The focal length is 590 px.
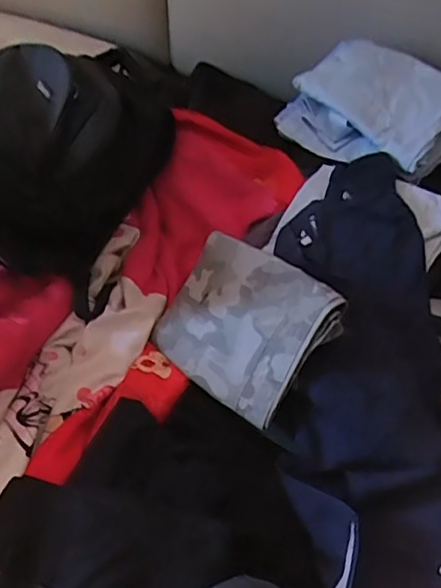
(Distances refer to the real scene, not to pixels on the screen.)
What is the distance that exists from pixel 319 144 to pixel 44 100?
44.6 centimetres

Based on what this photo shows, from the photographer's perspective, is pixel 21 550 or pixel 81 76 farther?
pixel 81 76

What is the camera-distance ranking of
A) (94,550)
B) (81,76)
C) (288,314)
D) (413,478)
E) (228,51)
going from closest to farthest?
1. (94,550)
2. (413,478)
3. (288,314)
4. (81,76)
5. (228,51)

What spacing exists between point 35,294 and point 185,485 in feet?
1.23

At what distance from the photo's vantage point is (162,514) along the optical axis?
65.5 cm

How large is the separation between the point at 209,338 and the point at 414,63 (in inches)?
22.15

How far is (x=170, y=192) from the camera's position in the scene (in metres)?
1.03

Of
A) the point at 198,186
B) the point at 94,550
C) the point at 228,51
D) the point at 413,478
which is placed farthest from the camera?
the point at 228,51

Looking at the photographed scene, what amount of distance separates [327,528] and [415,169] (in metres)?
0.56

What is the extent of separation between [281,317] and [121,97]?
0.43 m

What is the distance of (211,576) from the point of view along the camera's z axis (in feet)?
2.05

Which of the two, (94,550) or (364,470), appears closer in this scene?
(94,550)

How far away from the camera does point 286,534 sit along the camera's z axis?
673 mm

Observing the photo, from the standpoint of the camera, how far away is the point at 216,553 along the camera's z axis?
640 mm

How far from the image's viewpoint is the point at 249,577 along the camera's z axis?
0.61m

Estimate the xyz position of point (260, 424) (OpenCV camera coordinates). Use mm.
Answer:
(52, 170, 760)

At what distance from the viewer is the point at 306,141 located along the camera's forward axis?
3.447 feet

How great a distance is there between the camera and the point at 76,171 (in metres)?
0.90

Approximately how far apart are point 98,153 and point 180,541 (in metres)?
0.58

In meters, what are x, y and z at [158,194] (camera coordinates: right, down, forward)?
(-0.106, -0.165, 1.029)

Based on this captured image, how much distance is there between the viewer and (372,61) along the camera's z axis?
100.0cm

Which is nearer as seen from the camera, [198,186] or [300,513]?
[300,513]

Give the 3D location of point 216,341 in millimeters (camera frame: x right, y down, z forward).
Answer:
(-7, 69, 835)
